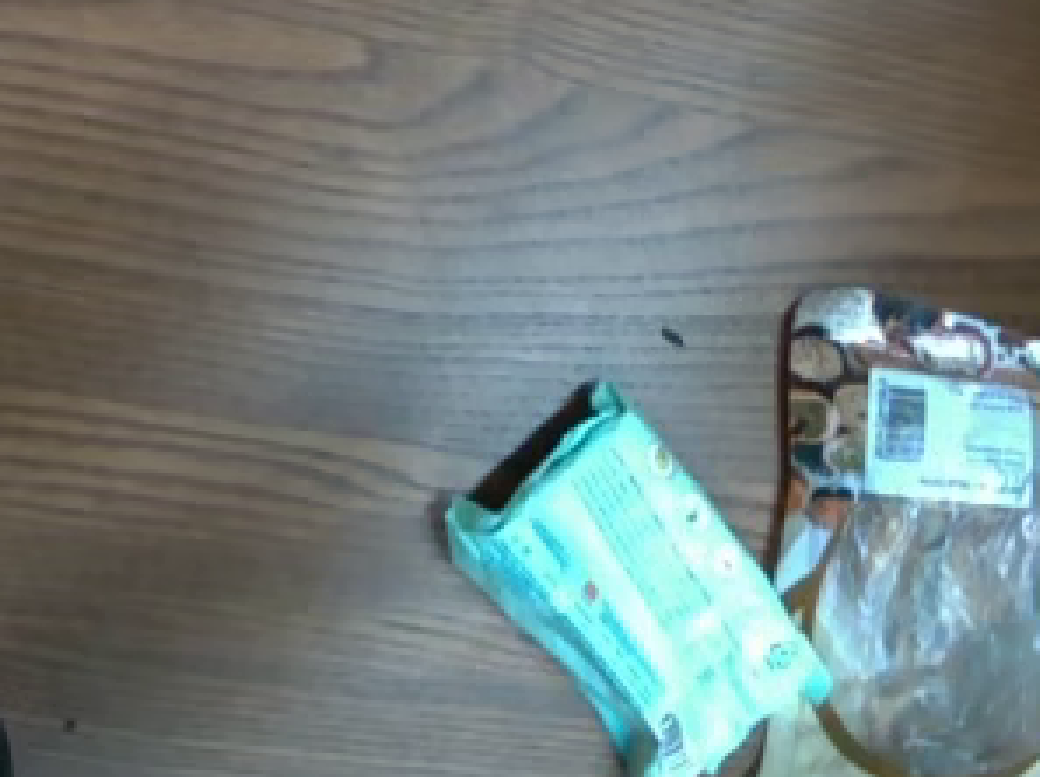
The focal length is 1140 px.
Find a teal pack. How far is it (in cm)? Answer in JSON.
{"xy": [614, 565], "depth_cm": 33.8}
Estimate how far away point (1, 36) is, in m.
0.334
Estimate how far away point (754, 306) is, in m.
0.379
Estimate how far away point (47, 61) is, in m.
0.336
